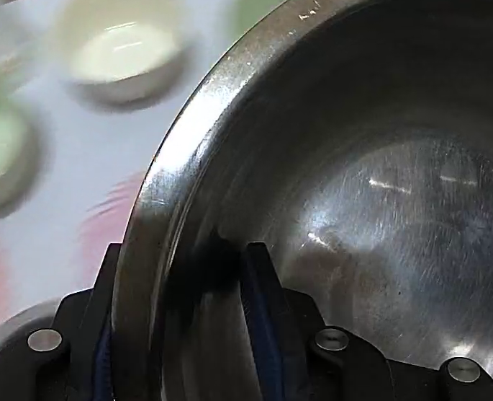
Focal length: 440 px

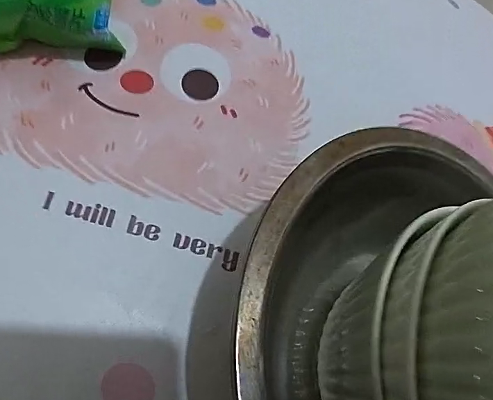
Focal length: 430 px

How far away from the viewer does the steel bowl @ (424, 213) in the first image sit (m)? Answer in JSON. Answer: {"estimate_m": 0.144}
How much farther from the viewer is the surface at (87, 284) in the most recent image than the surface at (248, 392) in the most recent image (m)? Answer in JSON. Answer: {"estimate_m": 0.053}
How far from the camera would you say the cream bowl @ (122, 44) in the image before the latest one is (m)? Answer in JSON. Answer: {"estimate_m": 0.381}
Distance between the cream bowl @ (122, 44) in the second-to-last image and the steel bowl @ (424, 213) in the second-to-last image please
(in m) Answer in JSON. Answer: {"estimate_m": 0.329}
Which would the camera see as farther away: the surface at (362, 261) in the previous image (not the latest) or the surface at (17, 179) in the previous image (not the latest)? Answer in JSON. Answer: {"estimate": "surface at (17, 179) in the previous image (not the latest)"}
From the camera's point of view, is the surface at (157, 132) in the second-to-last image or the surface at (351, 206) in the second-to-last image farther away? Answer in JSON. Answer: {"estimate": "surface at (157, 132) in the second-to-last image"}
